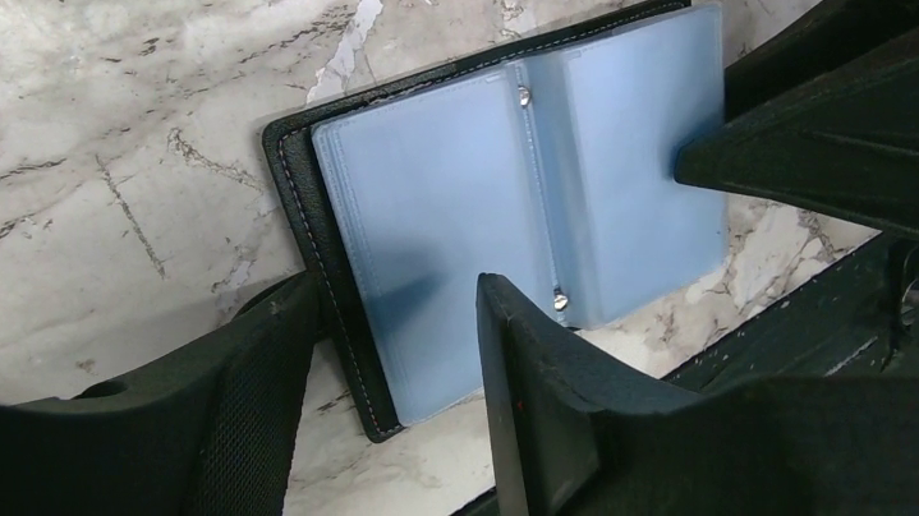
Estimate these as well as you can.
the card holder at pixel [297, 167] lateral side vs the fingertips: left
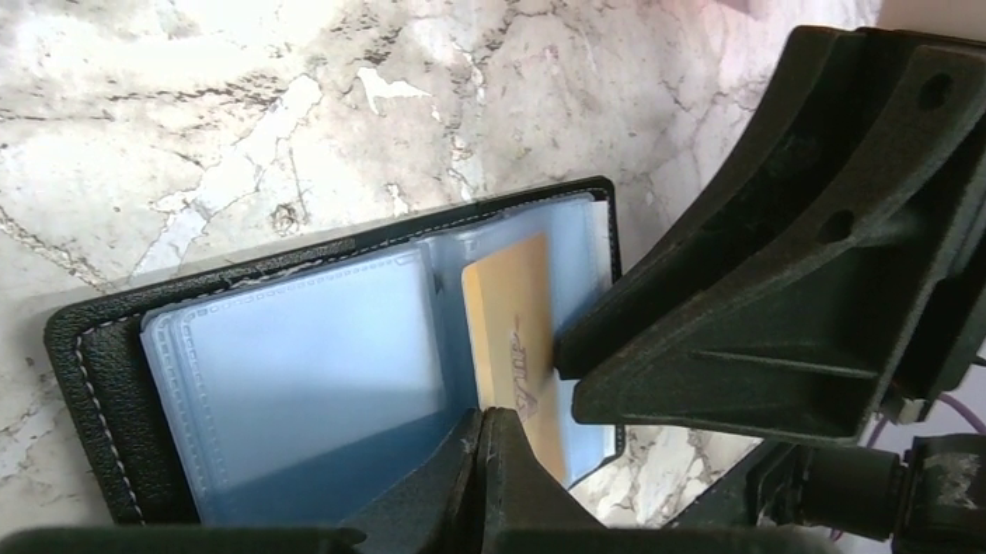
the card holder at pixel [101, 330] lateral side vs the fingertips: left
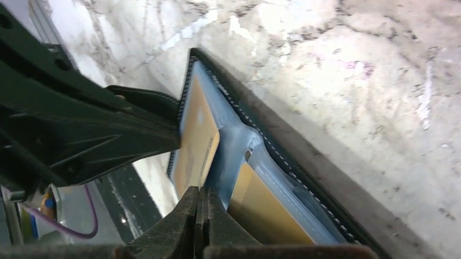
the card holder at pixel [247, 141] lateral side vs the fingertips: right
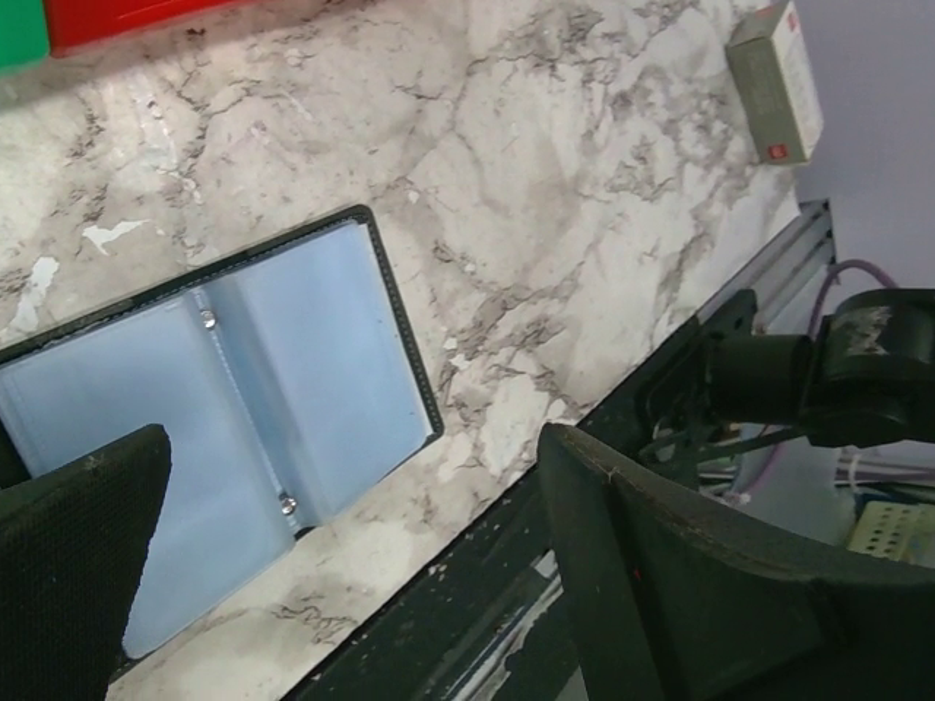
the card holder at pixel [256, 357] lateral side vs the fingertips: left
